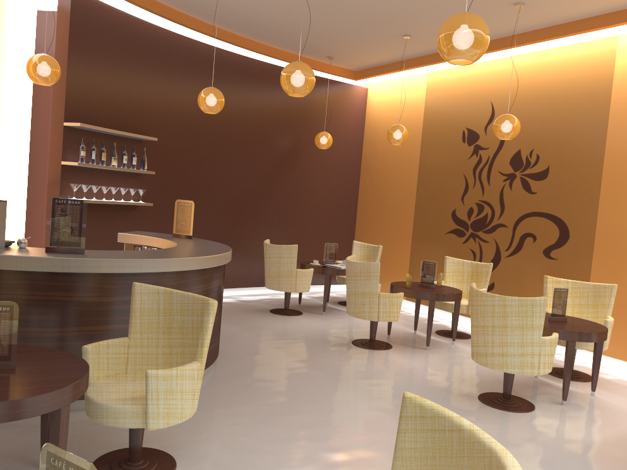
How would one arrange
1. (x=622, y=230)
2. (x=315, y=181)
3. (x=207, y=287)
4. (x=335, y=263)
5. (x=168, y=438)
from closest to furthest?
(x=168, y=438) → (x=207, y=287) → (x=622, y=230) → (x=335, y=263) → (x=315, y=181)

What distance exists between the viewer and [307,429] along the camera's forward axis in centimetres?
399

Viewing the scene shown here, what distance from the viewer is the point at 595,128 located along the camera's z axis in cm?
680

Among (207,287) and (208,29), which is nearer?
(207,287)

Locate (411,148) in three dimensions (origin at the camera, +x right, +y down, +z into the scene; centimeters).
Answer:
(165, -146, 942)

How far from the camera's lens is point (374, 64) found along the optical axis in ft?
30.8

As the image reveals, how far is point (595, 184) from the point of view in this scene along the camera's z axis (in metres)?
6.78

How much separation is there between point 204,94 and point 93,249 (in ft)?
8.21

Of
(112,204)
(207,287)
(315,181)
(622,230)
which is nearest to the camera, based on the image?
(207,287)

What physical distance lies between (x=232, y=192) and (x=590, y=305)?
5.31 meters

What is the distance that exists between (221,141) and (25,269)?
5230 millimetres

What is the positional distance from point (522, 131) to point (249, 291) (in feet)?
16.2

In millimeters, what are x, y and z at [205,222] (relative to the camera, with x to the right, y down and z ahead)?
(-1655, -194, 8574)

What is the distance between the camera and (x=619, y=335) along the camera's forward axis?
21.3 ft

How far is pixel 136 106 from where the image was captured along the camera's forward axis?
7.39 metres

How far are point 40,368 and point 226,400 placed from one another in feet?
6.15

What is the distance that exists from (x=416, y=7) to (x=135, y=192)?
13.8 ft

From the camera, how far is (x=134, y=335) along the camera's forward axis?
3.49m

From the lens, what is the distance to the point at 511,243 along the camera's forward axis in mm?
7736

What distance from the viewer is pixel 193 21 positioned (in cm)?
771

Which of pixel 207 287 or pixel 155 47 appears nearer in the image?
pixel 207 287

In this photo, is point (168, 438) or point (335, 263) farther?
point (335, 263)

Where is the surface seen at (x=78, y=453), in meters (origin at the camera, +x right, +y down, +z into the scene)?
(-1.41, 1.31, 3.35)
